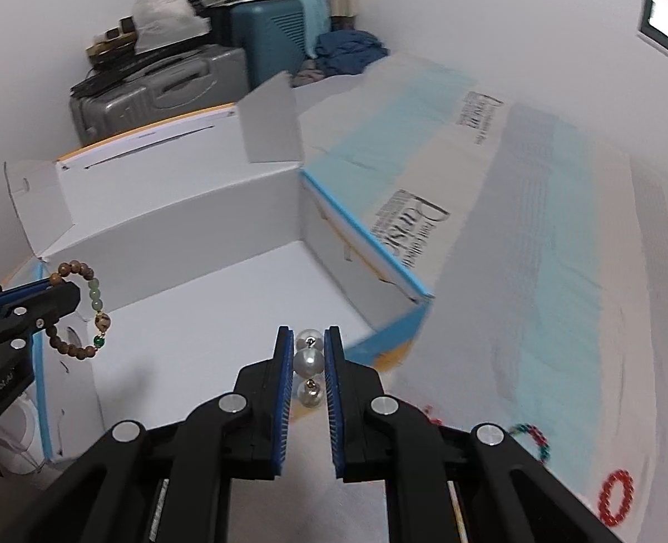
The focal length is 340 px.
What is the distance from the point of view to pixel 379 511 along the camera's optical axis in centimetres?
26.7

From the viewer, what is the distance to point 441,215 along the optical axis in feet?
1.84

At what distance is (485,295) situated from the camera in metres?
0.45

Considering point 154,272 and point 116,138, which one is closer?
point 154,272

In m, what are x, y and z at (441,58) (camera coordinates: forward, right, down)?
(0.965, 0.381, -0.718)

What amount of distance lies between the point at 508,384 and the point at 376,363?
0.596 ft

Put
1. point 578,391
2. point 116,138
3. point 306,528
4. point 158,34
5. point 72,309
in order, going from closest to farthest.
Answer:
point 72,309 → point 306,528 → point 578,391 → point 116,138 → point 158,34

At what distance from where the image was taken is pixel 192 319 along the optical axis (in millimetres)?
387

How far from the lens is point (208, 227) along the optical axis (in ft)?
1.28

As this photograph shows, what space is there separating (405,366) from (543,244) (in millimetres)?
373

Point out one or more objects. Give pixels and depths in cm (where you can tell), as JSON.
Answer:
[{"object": "pearl earring", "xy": [310, 362], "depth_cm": 11.9}, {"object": "red bead bracelet", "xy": [617, 498]}]

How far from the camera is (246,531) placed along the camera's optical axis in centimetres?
24.2

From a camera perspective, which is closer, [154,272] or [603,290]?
[154,272]

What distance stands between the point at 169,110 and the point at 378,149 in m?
0.48

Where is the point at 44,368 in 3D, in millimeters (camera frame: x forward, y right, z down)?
(207, -245, 88)

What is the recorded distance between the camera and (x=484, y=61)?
895 millimetres

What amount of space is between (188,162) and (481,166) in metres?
0.60

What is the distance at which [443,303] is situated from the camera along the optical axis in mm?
438
